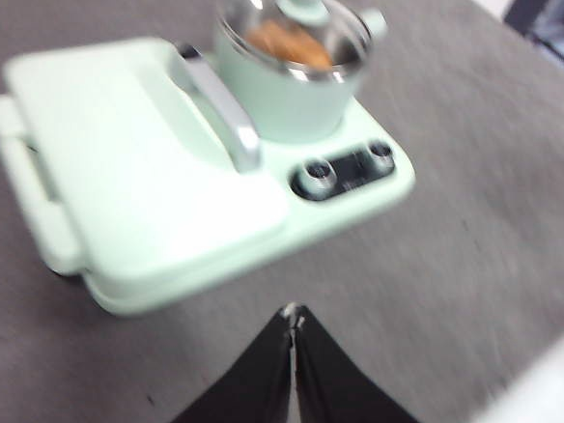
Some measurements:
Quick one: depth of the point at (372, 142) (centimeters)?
Its depth is about 46.8 centimeters.

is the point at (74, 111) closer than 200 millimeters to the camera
No

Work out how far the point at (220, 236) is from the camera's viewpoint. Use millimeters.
Somewhere near 340 millimeters.

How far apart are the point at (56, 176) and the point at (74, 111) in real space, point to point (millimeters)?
My estimate is 71 millimeters.

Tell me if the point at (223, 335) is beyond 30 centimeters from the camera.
Yes

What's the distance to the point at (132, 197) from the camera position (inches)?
13.4 inches from the camera.

